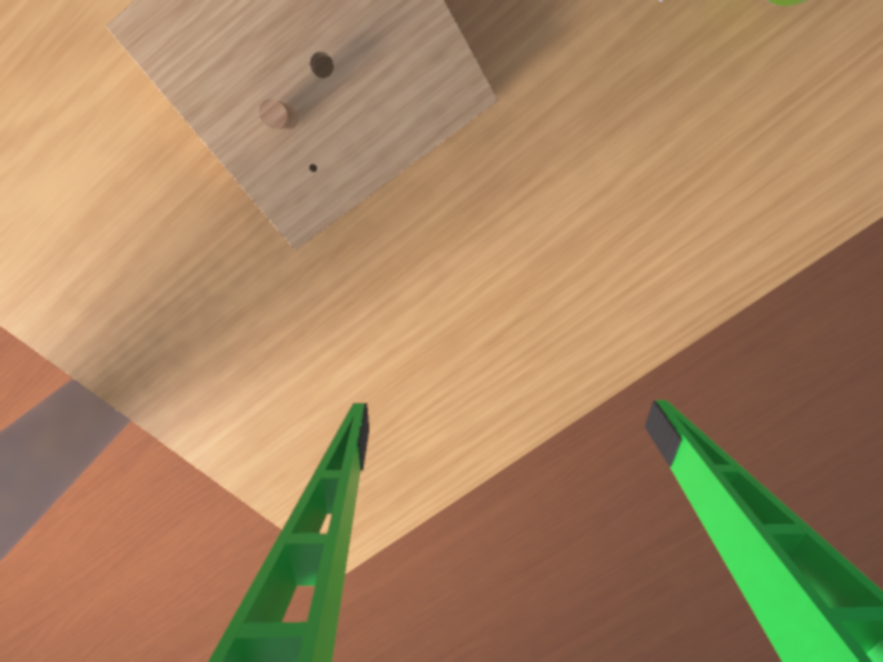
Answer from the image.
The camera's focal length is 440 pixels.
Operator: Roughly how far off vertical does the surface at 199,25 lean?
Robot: 90°
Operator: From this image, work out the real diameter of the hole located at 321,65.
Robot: 1.4 cm
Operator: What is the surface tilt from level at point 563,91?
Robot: 0°
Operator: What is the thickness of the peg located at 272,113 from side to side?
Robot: 1.4 cm
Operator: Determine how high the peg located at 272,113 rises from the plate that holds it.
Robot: 3.3 cm
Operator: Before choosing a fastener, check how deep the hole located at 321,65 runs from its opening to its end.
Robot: 1.6 cm
